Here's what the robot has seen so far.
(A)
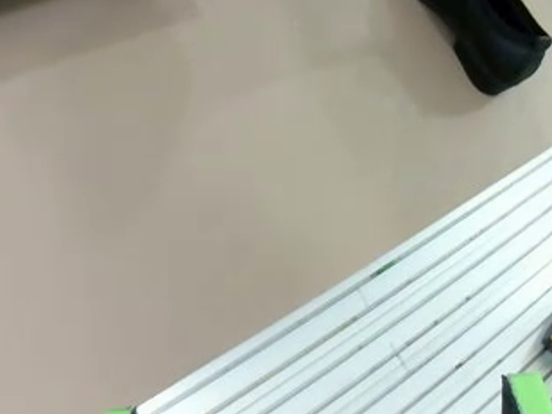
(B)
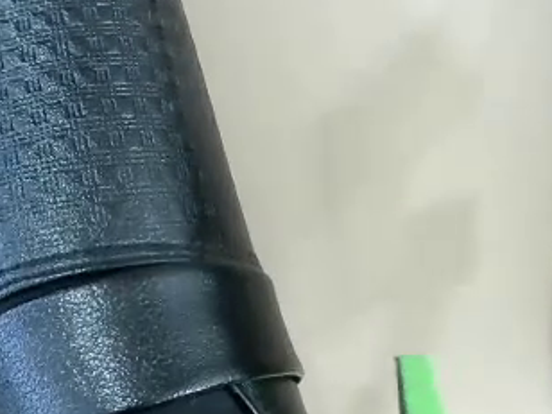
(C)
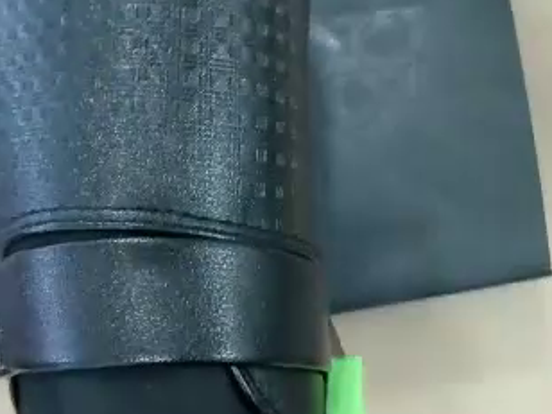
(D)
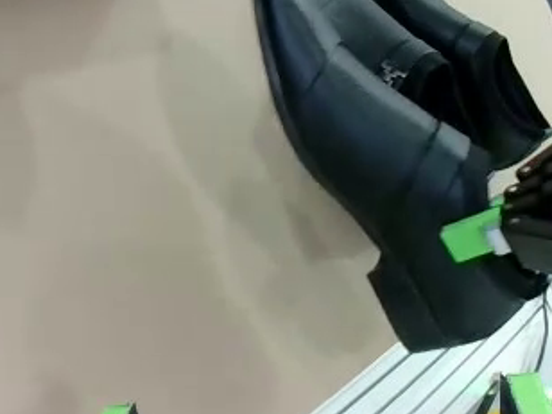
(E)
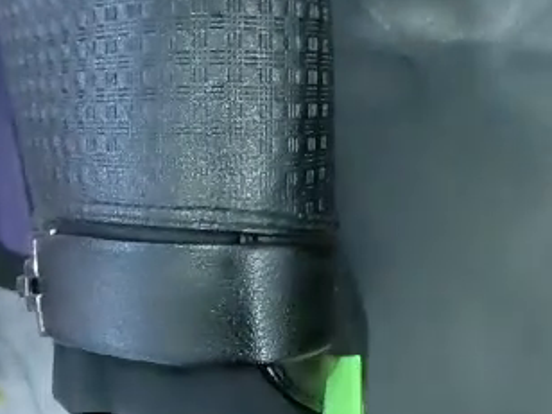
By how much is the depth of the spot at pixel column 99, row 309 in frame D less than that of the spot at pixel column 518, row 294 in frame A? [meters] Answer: 0.416
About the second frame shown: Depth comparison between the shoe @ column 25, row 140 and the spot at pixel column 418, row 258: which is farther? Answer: spot at pixel column 418, row 258
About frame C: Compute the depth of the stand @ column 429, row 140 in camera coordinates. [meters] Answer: 0.377
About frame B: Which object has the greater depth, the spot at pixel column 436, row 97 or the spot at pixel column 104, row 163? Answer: spot at pixel column 436, row 97
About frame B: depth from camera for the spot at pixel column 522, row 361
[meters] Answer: 0.226
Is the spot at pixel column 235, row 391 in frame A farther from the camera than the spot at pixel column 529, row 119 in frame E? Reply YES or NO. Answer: YES
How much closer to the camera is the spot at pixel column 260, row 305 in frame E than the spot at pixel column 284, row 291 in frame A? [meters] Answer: 0.458
